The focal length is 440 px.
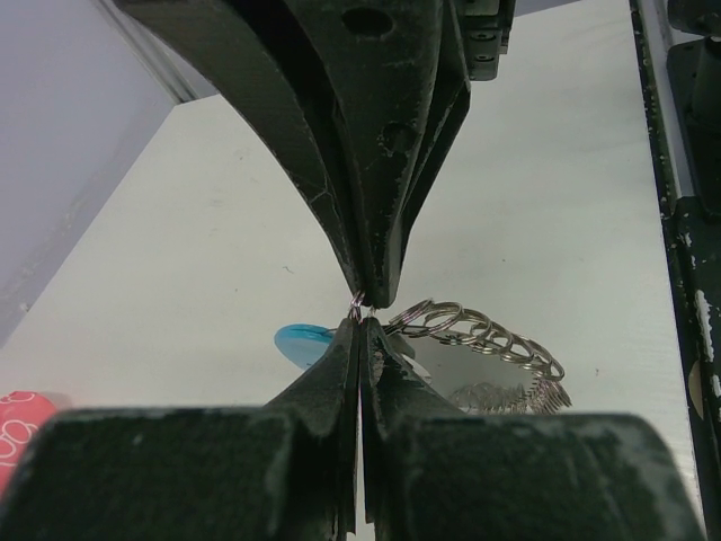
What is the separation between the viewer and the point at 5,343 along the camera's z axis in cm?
53.8

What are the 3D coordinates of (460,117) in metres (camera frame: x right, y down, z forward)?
(0.031, -0.050, 0.145)

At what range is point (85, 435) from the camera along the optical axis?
1.28 inches

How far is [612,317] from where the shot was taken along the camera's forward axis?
28.3 centimetres

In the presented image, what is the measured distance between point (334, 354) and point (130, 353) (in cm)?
40.8

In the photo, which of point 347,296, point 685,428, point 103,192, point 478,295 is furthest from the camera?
point 103,192

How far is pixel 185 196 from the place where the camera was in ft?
1.895

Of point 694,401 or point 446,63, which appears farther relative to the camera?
point 694,401

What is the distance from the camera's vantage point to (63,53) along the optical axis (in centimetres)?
63.8

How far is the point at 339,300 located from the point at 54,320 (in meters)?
0.387

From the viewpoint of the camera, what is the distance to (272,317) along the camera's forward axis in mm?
395

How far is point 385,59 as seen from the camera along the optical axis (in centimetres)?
7.2

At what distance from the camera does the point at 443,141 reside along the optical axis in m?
0.147

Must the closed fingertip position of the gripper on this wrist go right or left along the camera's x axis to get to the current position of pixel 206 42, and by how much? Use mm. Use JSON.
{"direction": "left", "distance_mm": 25}

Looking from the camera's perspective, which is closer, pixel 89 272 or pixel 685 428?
pixel 685 428

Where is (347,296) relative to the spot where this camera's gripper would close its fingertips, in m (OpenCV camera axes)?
(-0.015, 0.004, 0.225)

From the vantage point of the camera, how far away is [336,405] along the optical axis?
78 mm

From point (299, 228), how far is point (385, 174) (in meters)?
0.356

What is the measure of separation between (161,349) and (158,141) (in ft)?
1.414

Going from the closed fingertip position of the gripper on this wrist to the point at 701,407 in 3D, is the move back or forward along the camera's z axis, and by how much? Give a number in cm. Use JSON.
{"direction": "forward", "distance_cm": 8.9}

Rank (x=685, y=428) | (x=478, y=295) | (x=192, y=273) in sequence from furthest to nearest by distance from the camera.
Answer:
(x=192, y=273)
(x=478, y=295)
(x=685, y=428)

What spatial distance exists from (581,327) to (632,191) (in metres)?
0.123

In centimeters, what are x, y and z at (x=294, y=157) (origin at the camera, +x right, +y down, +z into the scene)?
(-1.7, -2.7, 10.5)

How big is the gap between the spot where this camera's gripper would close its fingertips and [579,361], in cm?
18.9

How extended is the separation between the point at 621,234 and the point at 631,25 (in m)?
0.272

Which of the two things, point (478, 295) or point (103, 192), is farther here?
point (103, 192)

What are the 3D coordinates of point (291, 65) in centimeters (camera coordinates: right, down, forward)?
(-1.4, -3.7, 8.0)
